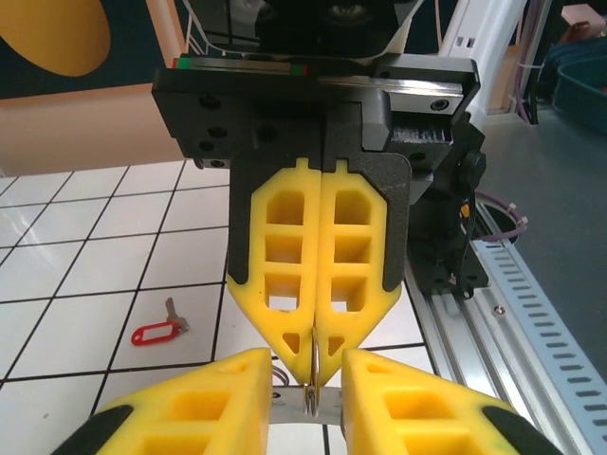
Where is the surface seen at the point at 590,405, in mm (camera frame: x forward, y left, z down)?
(292, -227, 138)

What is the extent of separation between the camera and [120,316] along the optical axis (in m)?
0.399

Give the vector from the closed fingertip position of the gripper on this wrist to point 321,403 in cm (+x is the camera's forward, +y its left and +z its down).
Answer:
(1.4, -0.4, 1.6)

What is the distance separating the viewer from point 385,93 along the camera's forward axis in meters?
0.116

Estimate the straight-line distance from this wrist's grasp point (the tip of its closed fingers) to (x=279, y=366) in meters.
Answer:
0.261

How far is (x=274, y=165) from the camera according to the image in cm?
11.0

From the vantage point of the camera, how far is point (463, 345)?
1.116 feet

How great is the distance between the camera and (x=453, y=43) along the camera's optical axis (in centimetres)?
34.1

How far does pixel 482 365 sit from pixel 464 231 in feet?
0.563

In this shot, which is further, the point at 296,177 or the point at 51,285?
the point at 51,285

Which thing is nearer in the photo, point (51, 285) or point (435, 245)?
point (435, 245)

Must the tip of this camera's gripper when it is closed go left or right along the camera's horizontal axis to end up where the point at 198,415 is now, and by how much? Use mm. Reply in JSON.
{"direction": "left", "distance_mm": 22}

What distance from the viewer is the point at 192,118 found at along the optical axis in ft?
0.397

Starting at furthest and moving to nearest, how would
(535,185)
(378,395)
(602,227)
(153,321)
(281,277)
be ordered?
(535,185)
(602,227)
(153,321)
(281,277)
(378,395)

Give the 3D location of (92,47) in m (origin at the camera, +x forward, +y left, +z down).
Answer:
(0.604, 0.340, -0.296)

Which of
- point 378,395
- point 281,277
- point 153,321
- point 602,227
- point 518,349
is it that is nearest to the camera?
point 378,395

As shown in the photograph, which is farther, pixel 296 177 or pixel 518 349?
pixel 518 349

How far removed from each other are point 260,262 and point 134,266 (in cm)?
39.9

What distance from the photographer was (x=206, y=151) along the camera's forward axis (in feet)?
0.455

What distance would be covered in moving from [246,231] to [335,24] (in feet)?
0.193

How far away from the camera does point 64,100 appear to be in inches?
25.77

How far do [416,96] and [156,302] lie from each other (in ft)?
1.216

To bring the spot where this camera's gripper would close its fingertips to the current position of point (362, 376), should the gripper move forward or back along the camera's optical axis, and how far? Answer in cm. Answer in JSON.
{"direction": "back", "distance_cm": 1.9}

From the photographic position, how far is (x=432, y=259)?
40.6cm

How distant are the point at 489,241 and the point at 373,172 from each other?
384 millimetres

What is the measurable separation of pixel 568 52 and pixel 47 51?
0.893 metres

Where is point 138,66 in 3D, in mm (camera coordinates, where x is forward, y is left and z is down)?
(625, 274, -274)
